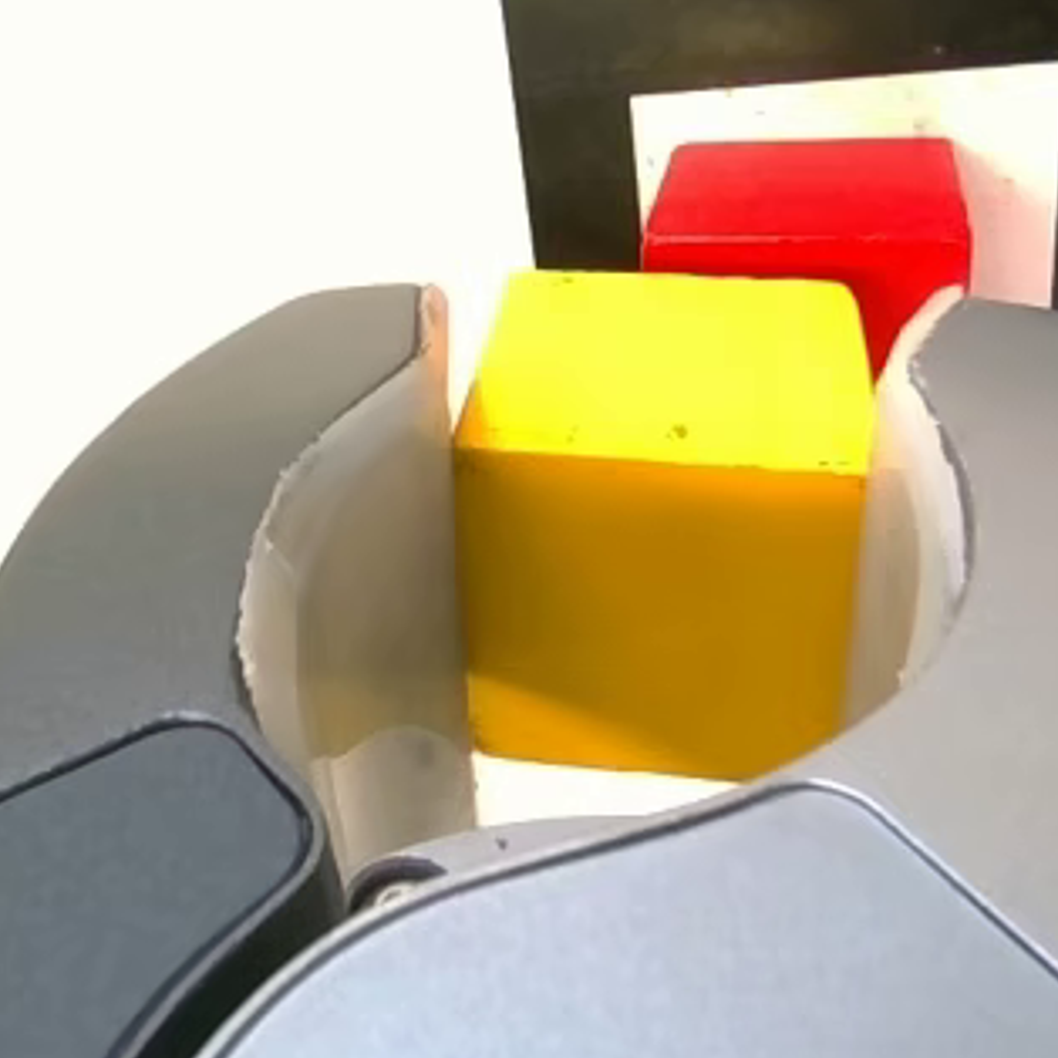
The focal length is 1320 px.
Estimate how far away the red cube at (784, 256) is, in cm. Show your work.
Physical span ≈ 3.9 cm
Edge pixels: (645, 256), (968, 256)
Span in pixels = 968 - 645 = 323 px
Distance = focal length × physical span / span in pixels = 1320 × 3.9 / 323 = 15.9 cm
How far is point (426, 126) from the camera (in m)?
0.211
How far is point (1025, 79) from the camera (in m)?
0.185
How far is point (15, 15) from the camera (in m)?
0.220
